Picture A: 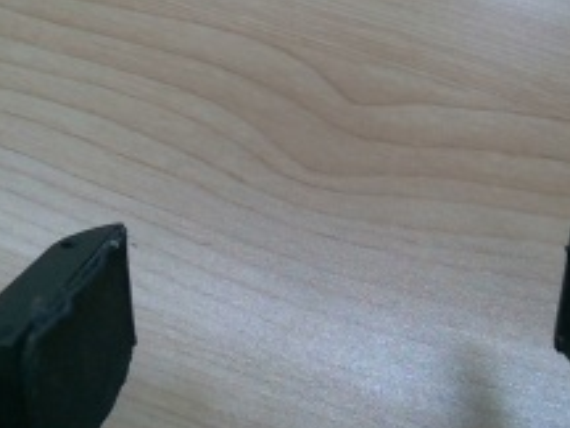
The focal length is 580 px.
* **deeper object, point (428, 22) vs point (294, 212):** point (428, 22)
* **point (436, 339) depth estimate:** 12.6 centimetres
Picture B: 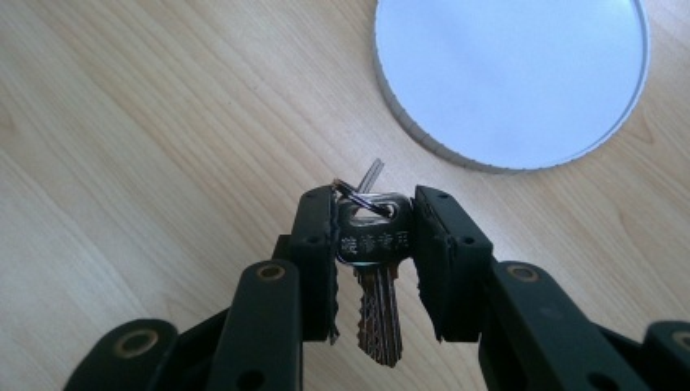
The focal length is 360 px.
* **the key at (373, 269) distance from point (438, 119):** 14.3 centimetres
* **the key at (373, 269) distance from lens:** 8.7 centimetres
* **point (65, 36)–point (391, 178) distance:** 22.1 centimetres
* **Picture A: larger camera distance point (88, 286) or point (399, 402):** point (399, 402)
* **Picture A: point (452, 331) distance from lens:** 12.7 centimetres
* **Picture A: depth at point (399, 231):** 13.9 centimetres
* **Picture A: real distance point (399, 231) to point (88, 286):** 8.2 centimetres
